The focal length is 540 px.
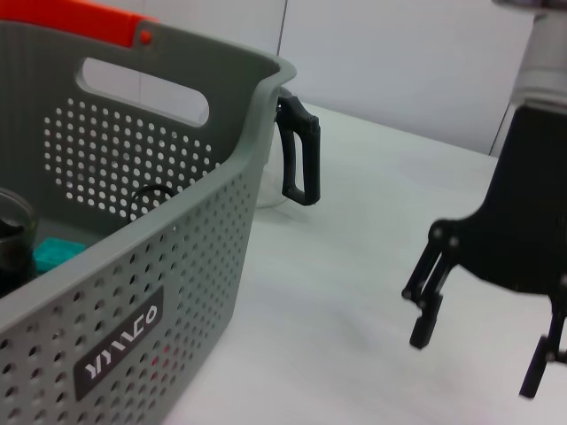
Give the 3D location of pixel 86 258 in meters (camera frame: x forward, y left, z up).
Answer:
(0.184, 0.065, -0.015)

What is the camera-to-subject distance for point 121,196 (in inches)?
17.31

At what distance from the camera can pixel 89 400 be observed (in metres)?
0.22

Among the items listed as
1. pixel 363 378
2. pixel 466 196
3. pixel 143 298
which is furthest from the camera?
pixel 466 196

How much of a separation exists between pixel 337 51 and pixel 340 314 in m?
0.60

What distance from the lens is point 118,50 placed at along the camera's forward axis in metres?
0.39

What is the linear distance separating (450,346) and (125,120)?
312 millimetres

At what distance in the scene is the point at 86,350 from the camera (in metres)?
0.21

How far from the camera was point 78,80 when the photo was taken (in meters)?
0.42

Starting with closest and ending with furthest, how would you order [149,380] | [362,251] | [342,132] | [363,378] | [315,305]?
[149,380] < [363,378] < [315,305] < [362,251] < [342,132]

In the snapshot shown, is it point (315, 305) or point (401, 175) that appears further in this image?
point (401, 175)

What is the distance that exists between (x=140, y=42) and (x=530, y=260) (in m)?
0.29

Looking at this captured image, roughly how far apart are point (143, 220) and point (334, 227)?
15.04 inches

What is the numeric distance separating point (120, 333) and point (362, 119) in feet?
2.54

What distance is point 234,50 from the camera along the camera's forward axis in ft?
1.17

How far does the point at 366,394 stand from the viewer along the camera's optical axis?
0.38 meters

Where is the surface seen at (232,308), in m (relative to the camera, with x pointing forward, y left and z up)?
(0.387, 0.033, -0.066)

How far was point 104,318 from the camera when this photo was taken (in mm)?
211

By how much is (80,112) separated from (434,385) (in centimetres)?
33.7

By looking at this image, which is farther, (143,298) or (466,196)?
(466,196)

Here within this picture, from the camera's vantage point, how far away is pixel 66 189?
0.45 m

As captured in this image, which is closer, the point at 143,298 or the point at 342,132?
the point at 143,298

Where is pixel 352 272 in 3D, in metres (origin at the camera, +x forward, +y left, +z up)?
(0.507, -0.070, -0.053)
